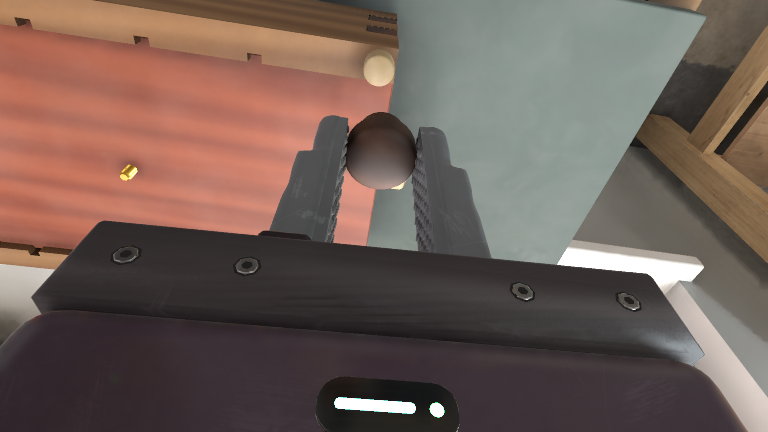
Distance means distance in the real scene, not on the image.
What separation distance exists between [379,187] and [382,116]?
2.7cm

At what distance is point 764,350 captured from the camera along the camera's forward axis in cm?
64.0

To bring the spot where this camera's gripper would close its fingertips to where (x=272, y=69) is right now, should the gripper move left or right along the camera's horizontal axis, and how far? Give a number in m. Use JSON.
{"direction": "left", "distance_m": 0.053}

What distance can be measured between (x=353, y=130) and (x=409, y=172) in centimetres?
2.7

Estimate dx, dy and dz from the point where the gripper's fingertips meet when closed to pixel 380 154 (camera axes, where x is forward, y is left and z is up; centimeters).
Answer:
(-1.4, 0.0, -0.6)

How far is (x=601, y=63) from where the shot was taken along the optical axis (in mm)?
254

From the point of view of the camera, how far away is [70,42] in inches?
7.36

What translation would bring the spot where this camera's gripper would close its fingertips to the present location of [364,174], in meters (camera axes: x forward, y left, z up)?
(-0.008, 0.006, -0.013)

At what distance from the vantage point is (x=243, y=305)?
0.065 m

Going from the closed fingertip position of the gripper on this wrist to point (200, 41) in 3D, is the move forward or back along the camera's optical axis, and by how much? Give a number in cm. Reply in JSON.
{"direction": "forward", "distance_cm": 1.9}

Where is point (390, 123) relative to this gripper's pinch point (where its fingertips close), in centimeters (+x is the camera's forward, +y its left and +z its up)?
(-1.4, -0.4, 0.5)

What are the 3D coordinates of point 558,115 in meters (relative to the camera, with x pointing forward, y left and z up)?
(0.276, -0.120, 0.069)

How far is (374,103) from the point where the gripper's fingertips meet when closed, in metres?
0.051

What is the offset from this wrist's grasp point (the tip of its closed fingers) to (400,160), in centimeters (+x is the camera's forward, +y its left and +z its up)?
(-1.2, -0.7, -0.8)

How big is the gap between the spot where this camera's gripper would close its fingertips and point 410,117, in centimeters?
12.5

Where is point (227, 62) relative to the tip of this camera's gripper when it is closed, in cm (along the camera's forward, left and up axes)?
(3.0, 7.4, 4.4)

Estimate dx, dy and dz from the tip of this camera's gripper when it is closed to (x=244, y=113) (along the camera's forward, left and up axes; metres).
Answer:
(0.046, 0.071, 0.024)

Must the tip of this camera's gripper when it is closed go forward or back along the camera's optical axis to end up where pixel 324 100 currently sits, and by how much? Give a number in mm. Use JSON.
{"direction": "forward", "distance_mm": 41}

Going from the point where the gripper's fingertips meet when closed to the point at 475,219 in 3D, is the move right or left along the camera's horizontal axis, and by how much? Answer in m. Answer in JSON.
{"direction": "right", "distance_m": 0.027}

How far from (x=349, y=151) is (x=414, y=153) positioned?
24 millimetres
